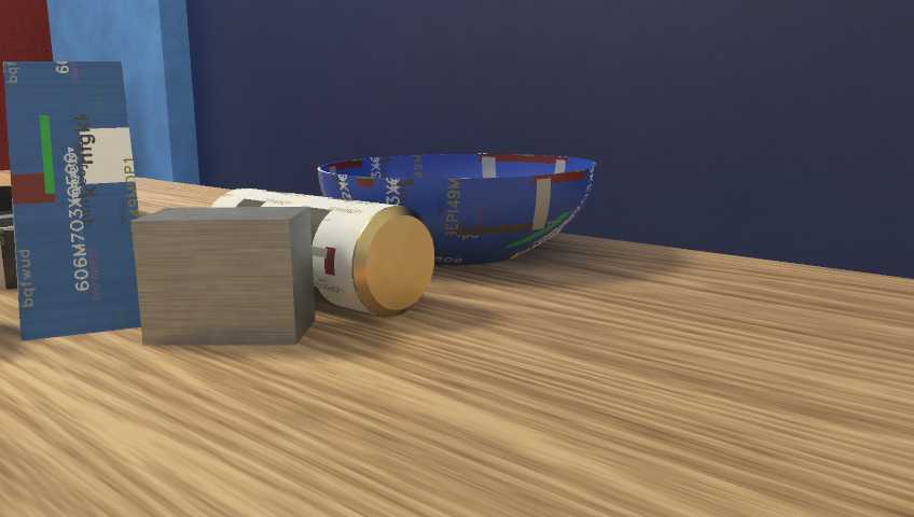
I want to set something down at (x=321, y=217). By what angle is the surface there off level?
39 degrees
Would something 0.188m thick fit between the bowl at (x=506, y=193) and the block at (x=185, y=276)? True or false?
False
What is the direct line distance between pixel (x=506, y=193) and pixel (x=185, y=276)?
0.184m
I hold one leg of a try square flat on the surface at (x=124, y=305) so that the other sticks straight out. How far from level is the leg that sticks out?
33 degrees
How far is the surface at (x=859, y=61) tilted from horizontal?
90 degrees
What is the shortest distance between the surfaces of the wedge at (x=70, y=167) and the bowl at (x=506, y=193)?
0.110m
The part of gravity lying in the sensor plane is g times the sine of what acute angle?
79 degrees
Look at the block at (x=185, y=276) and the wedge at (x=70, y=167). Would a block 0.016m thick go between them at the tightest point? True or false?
False
